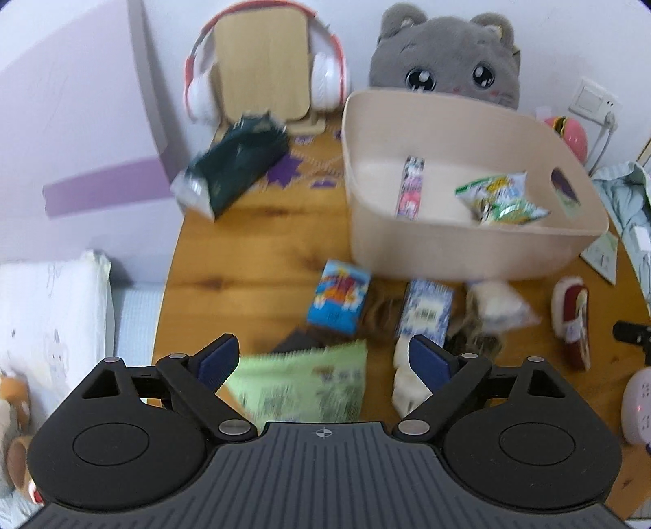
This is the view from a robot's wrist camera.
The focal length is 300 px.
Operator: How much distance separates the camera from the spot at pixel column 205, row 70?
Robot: About 384mm.
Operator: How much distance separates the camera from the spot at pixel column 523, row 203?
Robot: About 300mm.
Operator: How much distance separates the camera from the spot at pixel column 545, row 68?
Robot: About 370mm.
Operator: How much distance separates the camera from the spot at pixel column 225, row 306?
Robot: About 316mm.
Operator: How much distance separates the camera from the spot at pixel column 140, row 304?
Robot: About 708mm.
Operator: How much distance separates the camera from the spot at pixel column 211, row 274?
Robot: About 336mm.
